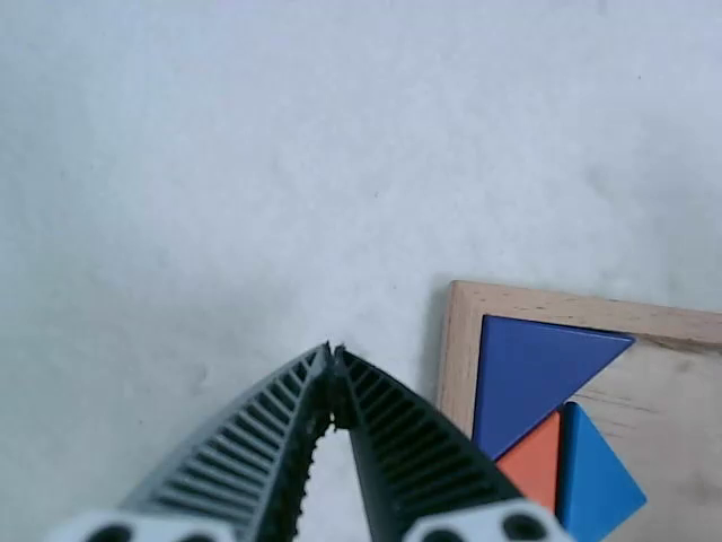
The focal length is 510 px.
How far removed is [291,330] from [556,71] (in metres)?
0.114

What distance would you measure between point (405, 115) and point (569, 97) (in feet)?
0.169

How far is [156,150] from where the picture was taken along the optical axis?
0.151 meters

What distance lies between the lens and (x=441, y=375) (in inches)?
5.60

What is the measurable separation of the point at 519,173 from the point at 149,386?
0.124 meters

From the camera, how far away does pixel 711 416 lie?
14.9 centimetres

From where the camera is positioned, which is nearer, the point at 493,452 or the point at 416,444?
the point at 416,444

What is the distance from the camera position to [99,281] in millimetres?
146

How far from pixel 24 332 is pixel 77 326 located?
1.5cm

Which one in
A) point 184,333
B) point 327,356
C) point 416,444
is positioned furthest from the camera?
point 184,333

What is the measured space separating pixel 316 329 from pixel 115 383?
0.188 ft

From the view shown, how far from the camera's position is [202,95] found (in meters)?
0.154

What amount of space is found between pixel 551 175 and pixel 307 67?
8.1cm

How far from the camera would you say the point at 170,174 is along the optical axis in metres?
0.150

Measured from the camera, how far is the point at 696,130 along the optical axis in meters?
0.160

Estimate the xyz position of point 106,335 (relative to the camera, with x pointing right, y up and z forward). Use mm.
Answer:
(-68, -20, 144)

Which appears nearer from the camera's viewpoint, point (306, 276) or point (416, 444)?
point (416, 444)

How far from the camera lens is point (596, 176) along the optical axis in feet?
0.516

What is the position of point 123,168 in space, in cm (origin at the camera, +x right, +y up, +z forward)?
(-6.6, 2.8, 15.0)

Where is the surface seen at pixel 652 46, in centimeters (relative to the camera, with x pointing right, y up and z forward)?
(9.7, 6.9, 16.3)

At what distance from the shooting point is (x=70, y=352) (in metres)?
0.143

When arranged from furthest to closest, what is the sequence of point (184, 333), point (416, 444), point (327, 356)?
point (184, 333) > point (327, 356) > point (416, 444)
